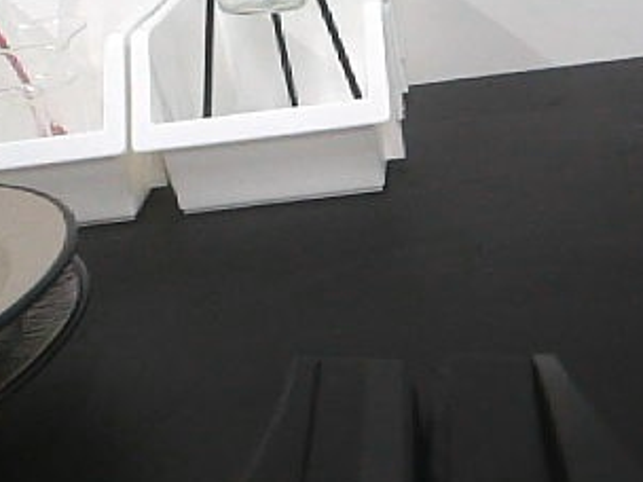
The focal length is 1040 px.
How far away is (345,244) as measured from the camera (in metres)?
0.591

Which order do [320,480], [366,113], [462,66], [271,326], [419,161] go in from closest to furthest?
[320,480], [271,326], [366,113], [419,161], [462,66]

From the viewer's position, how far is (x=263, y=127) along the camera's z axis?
617mm

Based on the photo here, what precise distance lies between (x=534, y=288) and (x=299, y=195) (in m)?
0.193

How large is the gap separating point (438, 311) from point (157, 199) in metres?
0.255

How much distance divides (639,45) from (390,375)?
0.756 meters

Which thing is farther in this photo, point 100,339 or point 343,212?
point 343,212

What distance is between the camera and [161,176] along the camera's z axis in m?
0.700

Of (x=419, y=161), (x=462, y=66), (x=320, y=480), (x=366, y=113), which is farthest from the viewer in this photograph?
(x=462, y=66)

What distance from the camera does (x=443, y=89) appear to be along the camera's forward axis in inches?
31.95

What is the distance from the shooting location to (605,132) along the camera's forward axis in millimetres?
676

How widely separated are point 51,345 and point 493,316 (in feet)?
0.648

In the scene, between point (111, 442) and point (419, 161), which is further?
point (419, 161)

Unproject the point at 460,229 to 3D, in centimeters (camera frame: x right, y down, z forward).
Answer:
(7.8, -0.6, 58.3)

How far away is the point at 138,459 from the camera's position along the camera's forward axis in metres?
0.450

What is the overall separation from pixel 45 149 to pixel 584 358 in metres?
0.352

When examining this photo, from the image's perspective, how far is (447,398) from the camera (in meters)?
0.105

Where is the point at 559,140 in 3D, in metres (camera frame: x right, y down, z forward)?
(0.158, -0.066, 0.679)

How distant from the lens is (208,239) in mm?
628

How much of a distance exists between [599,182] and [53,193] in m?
0.333

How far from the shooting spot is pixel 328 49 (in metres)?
0.768

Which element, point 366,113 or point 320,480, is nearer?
point 320,480

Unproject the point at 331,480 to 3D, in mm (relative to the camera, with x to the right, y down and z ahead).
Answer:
(1, 21, 93)
